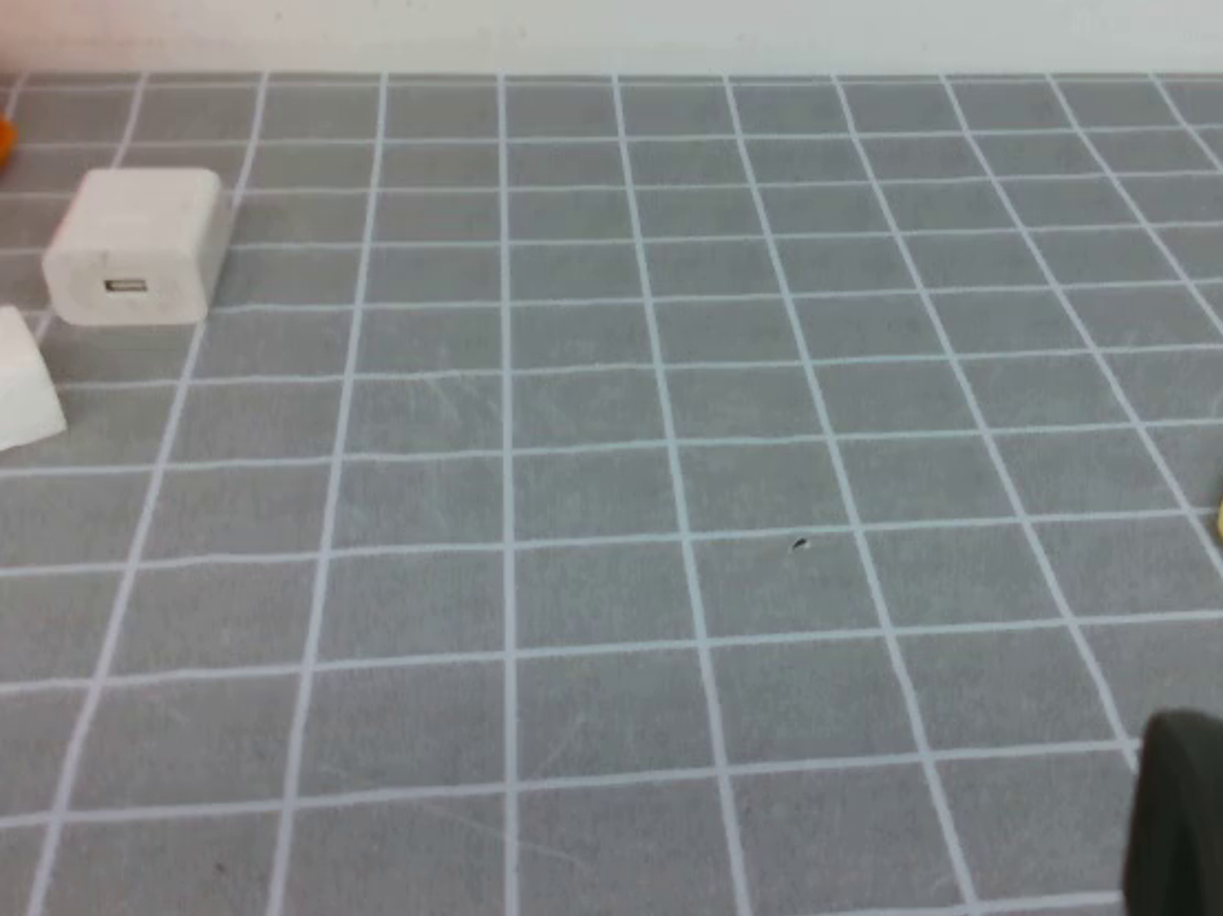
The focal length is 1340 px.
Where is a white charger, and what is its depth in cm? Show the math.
Pixel: (140, 243)
Endpoints: (51, 247), (226, 247)
Span in pixels = 226 - 51 = 175 px
Actual span ≈ 5.5 cm
Distance = focal length * actual span / span in pixels = 1340 * 5.5 / 175 = 42.1 cm
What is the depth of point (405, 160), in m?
0.54
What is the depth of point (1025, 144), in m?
0.58
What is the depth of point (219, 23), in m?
0.57
